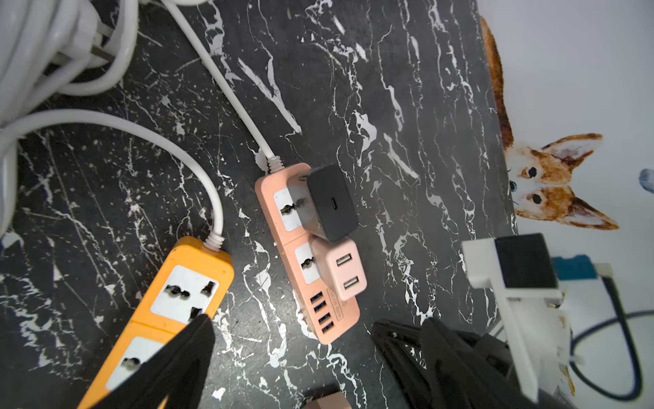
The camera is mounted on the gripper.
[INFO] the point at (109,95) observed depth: 16.5 centimetres
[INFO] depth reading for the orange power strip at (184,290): 16.3 centimetres
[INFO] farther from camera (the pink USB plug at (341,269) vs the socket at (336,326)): the socket
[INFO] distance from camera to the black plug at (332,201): 16.0 centimetres
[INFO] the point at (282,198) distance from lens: 19.2 centimetres
